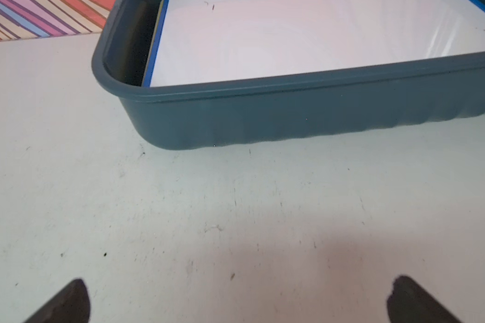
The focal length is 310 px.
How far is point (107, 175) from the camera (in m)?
0.236
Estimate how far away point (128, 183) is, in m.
0.229
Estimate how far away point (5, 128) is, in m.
0.281
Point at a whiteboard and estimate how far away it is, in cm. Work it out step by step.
Pixel: (265, 26)
Edges: (154, 37), (480, 4)
Apparent span = √((480 − 154)² + (37 − 4)²) = 328 px
True span ≈ 30.8 cm
Depth = focal length × true span / apparent span = 310 × 30.8 / 328 = 29.1 cm
